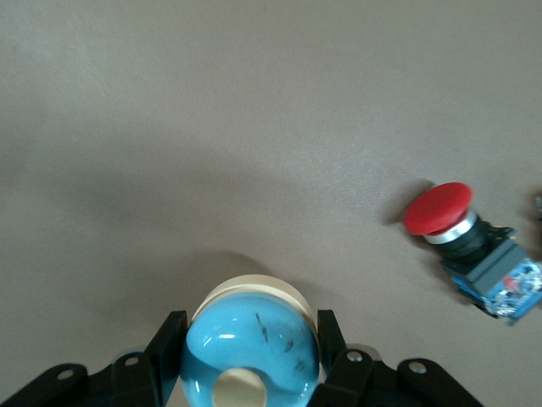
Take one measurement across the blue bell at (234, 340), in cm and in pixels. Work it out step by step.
Actual span ~ 5.3 cm
Endpoints: (185, 340), (318, 340)
Span in the image = 318 - 185 = 133 px
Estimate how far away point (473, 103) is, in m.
0.192
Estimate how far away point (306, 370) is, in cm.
12.2
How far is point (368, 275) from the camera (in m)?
0.199
